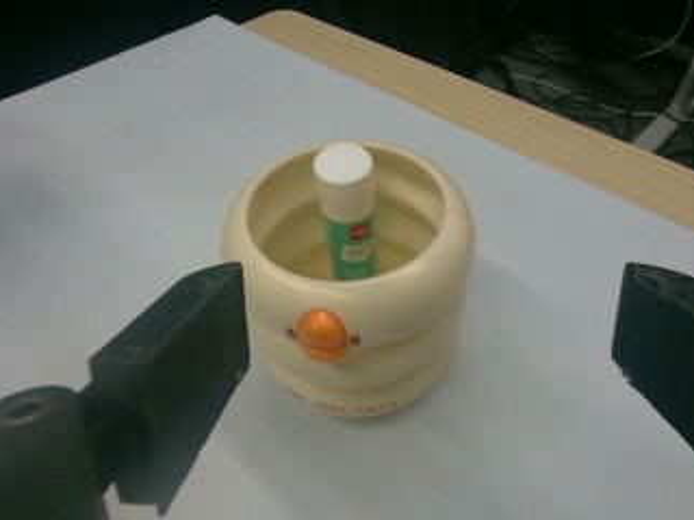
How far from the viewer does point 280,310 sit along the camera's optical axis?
16.4cm

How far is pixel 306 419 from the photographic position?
23.3 cm

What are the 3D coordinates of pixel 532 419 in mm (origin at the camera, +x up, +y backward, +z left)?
(-78, -223, -91)

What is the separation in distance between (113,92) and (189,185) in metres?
0.164

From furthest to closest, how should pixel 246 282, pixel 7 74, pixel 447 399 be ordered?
1. pixel 7 74
2. pixel 447 399
3. pixel 246 282

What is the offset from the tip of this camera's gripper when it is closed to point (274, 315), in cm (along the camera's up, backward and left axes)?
(-1.3, -5.5, 4.3)

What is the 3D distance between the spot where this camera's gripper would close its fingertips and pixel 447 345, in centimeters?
10.9

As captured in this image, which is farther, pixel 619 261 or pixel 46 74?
pixel 46 74

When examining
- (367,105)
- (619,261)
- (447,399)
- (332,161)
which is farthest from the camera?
(367,105)

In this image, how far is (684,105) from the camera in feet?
4.309

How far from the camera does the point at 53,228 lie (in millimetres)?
333

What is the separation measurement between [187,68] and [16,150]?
0.162 m

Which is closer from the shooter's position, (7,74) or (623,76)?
(7,74)

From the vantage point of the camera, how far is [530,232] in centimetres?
30.0

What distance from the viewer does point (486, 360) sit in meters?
0.245

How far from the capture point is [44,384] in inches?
10.44

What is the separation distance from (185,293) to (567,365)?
0.217 meters

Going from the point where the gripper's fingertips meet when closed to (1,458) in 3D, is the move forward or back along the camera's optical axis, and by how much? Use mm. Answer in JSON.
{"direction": "back", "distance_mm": 58}

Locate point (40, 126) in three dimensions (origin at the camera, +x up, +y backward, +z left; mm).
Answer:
(111, -413, 254)

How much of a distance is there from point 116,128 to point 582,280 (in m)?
0.376

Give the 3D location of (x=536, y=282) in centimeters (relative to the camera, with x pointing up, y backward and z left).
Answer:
(-1.4, -27.4, -11.4)

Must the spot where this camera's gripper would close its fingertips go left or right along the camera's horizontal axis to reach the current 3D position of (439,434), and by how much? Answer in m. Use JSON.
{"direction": "right", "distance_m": 0.026}

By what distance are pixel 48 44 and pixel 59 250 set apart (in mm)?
284

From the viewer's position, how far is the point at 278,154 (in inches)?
14.57

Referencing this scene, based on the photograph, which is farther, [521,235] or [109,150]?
[109,150]

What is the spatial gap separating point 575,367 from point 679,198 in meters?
0.195

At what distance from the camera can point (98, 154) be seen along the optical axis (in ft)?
1.257
